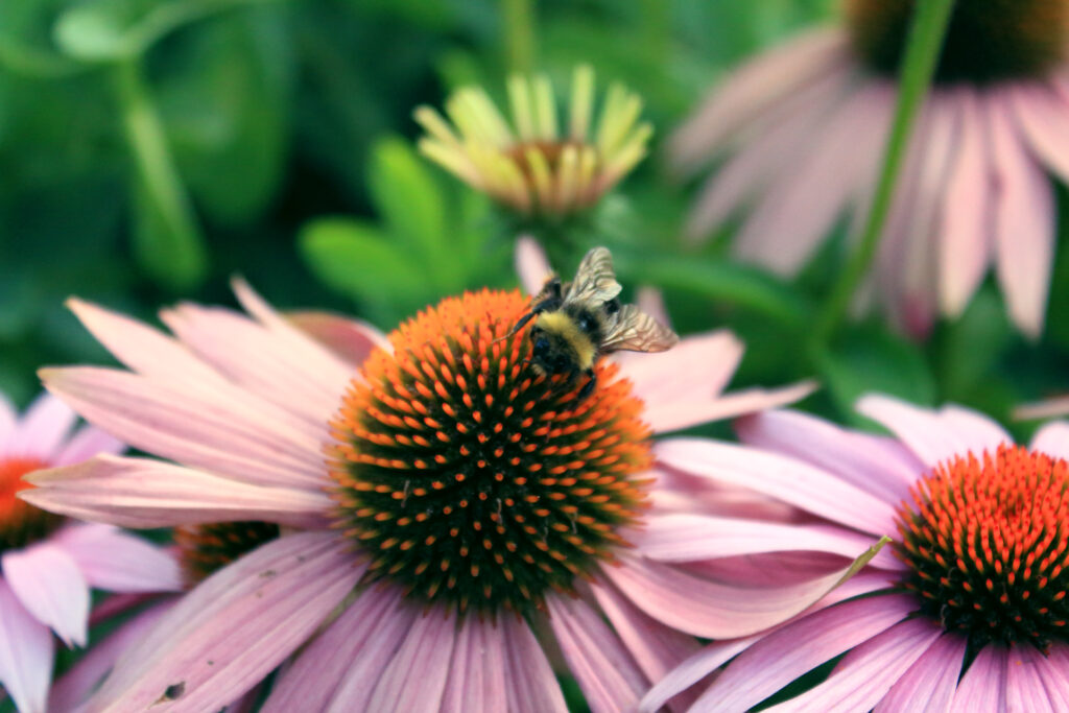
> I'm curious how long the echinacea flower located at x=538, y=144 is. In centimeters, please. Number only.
3.0
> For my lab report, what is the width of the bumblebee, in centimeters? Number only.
1.8
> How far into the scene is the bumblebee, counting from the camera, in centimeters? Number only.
16.5
